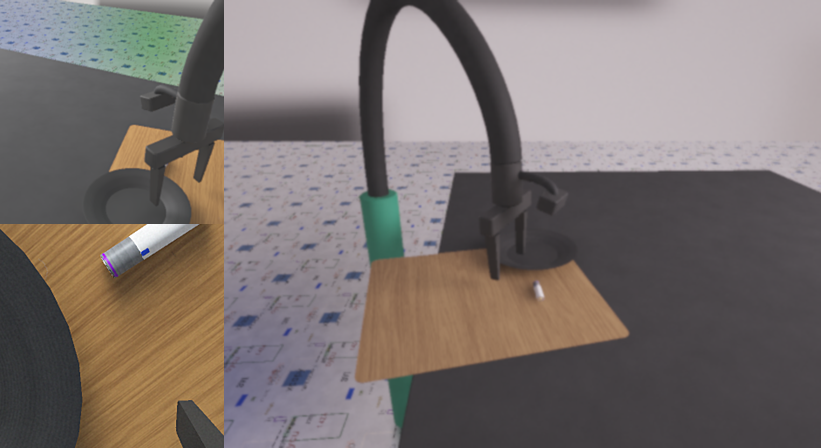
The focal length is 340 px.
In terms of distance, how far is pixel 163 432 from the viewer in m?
0.160

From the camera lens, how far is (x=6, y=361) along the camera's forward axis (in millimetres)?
135

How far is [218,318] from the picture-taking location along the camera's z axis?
0.146 meters

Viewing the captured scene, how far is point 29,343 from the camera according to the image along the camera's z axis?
0.129m

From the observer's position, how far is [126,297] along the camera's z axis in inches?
5.51

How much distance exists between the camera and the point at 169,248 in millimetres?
136

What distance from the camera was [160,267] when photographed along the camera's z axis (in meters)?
0.137
